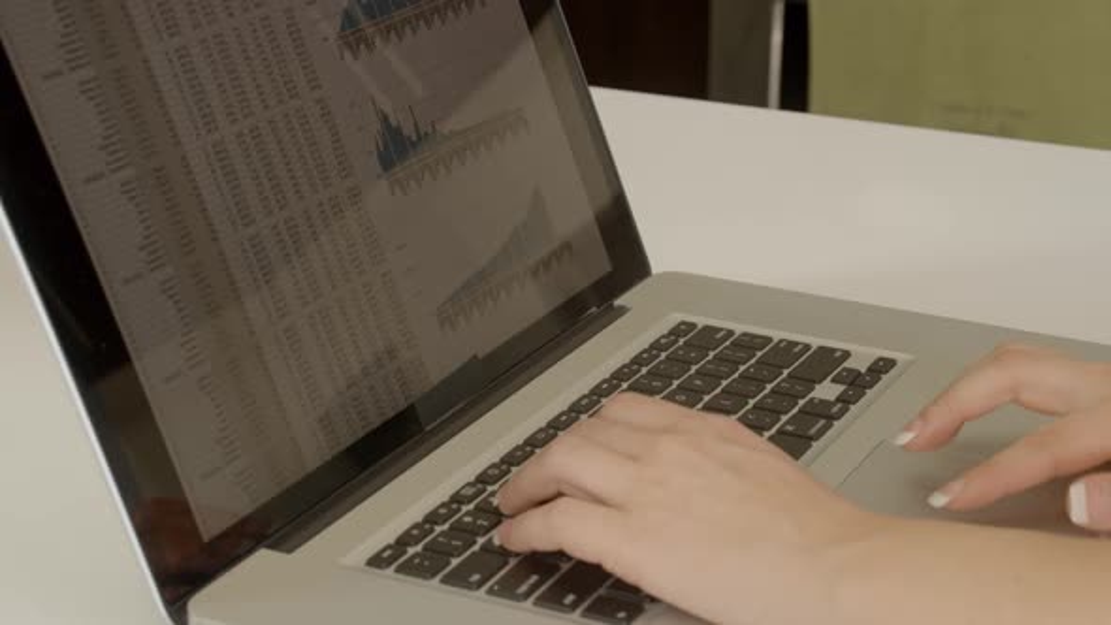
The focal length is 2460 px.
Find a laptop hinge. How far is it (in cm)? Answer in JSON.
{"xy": [443, 432], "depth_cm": 95.3}
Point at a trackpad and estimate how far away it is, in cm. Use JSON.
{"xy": [934, 471], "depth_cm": 92.8}
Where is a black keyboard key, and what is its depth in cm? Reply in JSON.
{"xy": [573, 588], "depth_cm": 83.5}
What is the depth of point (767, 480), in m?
0.844
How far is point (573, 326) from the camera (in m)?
1.054
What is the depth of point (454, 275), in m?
0.982
